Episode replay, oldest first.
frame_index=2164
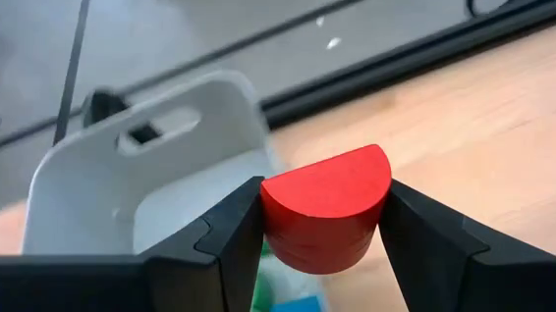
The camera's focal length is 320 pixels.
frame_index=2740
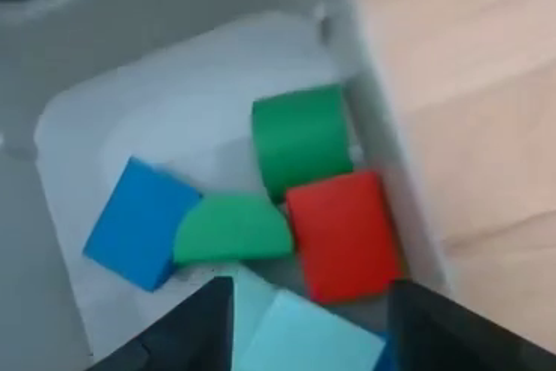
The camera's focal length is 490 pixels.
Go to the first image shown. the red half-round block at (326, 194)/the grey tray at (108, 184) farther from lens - the grey tray
